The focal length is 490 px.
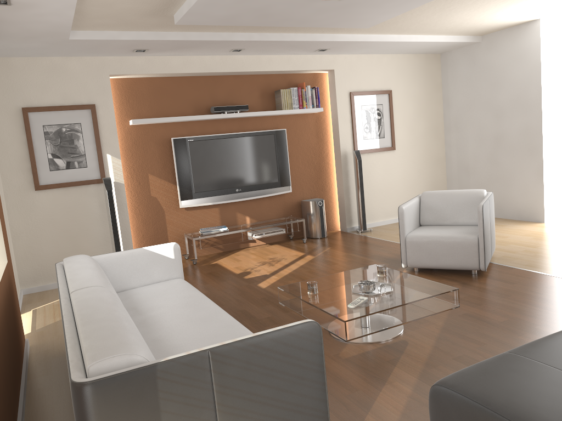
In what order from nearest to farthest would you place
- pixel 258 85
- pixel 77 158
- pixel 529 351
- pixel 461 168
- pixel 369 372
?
1. pixel 529 351
2. pixel 369 372
3. pixel 77 158
4. pixel 258 85
5. pixel 461 168

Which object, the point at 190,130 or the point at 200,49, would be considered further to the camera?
the point at 190,130

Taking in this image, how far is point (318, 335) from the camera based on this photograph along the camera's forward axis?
1.91 m

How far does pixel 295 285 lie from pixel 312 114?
12.7 feet

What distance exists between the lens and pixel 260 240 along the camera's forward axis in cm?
676

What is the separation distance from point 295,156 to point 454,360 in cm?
444

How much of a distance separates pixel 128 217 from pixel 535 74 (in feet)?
17.7

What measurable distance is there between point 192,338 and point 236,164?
160 inches

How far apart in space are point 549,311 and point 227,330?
2.35m

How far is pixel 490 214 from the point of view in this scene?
472cm

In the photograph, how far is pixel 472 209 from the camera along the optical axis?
4861mm

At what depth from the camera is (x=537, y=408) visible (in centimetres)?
171

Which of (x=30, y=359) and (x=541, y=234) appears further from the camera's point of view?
(x=541, y=234)

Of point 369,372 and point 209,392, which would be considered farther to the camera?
point 369,372

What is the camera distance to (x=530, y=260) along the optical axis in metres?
4.76

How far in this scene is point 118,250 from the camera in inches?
215

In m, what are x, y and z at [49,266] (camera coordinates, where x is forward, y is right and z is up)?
(5.38, -2.57, -0.62)

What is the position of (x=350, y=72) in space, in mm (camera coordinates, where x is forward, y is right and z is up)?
(6891, 983, 1954)

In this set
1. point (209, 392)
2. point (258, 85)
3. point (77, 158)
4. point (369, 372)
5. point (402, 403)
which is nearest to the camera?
point (209, 392)

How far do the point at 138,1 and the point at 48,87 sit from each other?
1.93 metres

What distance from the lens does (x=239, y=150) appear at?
642cm

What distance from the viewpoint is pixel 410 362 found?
2.88 m

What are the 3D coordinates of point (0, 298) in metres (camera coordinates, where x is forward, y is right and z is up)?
(2.63, -1.52, -0.48)
